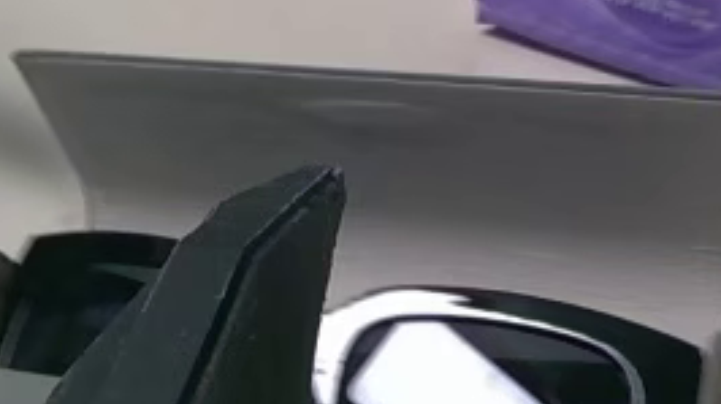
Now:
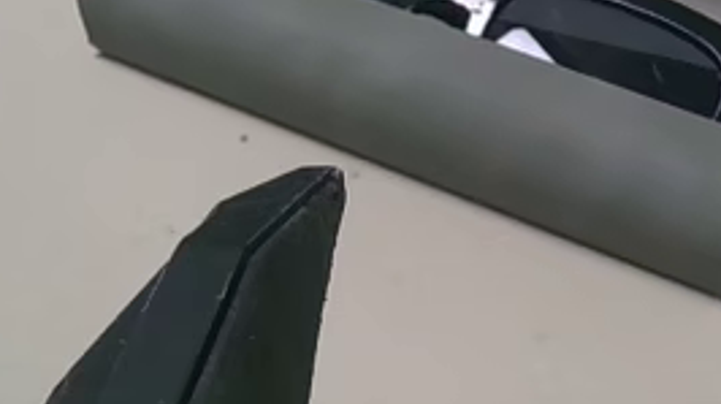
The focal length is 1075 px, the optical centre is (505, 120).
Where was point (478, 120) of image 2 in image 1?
out of view
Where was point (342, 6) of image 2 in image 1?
out of view
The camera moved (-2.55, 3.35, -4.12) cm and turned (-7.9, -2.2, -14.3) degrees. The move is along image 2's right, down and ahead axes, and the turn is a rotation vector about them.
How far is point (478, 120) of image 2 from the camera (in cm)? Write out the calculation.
Same point in image 1: out of view, so can't triangulate
Estimated depth ~ 21.2 cm
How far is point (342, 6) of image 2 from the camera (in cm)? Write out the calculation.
Same point in image 1: out of view, so can't triangulate
Estimated depth ~ 22.4 cm
